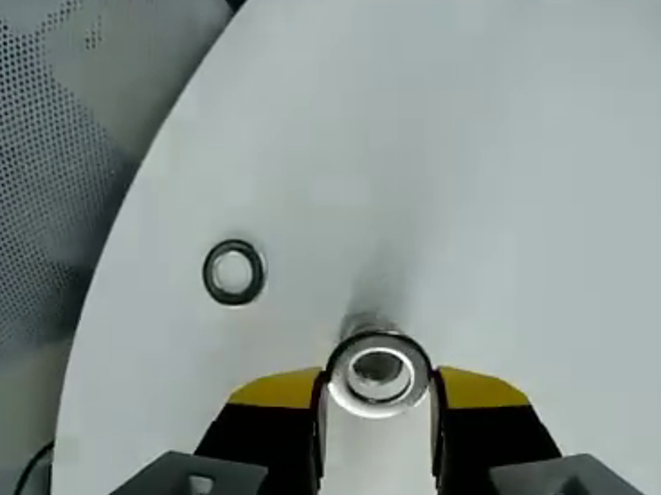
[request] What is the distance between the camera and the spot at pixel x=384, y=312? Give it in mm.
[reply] 197 millimeters.
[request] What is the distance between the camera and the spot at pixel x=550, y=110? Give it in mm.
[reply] 204 millimeters.
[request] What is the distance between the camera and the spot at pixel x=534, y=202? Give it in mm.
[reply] 199 millimeters.
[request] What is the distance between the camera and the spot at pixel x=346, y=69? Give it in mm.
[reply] 214 millimeters.
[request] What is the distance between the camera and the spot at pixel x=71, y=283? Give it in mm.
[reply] 222 millimeters.
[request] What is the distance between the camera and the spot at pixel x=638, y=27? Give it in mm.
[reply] 208 millimeters.
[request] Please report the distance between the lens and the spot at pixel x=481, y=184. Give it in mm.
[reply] 202 millimeters.
